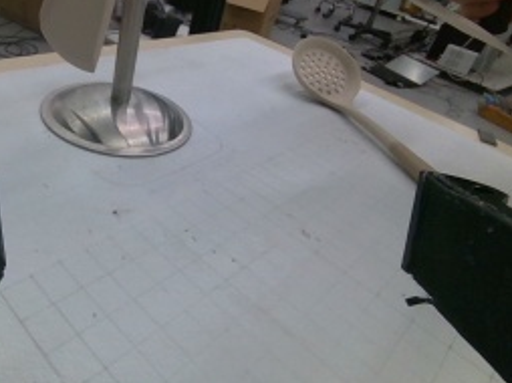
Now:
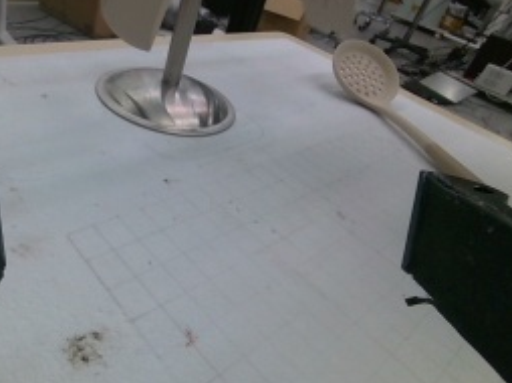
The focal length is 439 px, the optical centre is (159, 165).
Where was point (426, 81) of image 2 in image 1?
[390, 65]
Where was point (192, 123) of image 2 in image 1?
[146, 142]
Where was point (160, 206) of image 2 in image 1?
[108, 244]
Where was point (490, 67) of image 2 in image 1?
[451, 47]
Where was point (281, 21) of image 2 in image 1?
[246, 13]
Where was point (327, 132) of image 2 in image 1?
[289, 138]
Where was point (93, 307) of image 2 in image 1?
[27, 380]
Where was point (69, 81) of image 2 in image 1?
[11, 104]
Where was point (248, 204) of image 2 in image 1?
[206, 231]
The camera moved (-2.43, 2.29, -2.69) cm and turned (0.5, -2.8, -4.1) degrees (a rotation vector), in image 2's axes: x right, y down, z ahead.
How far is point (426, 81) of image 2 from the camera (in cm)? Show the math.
Match in image 1: (390, 65)
Lens distortion: small
With the camera's turn undone = (390, 65) rotated by (-0.5, 2.8, 4.1) degrees = (424, 84)
Disparity in y = 84 - 81 = 3 px, too small to triangulate
Estimated depth: about 297.1 cm
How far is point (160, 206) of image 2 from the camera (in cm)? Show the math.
Match in image 1: (108, 244)
Lens distortion: small
With the camera's turn undone = (108, 244) rotated by (-0.5, 2.8, 4.1) degrees = (124, 244)
Disparity in y = 244 - 206 = 38 px
Pixels from centre = 244 - 165 = 79 px
Depth = (focal length * move down - pixels from centre * move ahead) / disparity = (439 * 2.29 - 79 * (-2.69)) / 38 = (1005.31 - (-212.51)) / 38 = 1217.82 / 38 = 32.0 cm
